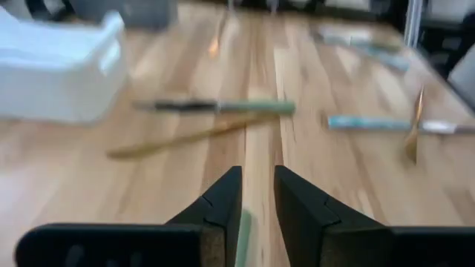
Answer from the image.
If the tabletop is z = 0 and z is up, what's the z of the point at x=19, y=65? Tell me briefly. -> Its height is 75 millimeters.
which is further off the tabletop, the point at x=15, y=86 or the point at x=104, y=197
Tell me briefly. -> The point at x=15, y=86 is higher.
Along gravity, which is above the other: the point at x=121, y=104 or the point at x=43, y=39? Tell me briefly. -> It's the point at x=43, y=39.
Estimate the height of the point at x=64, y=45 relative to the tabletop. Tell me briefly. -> It's 36 millimeters up.
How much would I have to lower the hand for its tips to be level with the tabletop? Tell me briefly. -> The tips are 117 millimeters up.
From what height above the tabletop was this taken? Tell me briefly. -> It's 208 millimeters up.
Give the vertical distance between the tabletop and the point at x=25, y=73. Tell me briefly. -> It's 67 millimeters up.
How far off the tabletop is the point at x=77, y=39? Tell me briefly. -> It's 45 millimeters up.
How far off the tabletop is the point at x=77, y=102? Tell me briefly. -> It's 32 millimeters up.
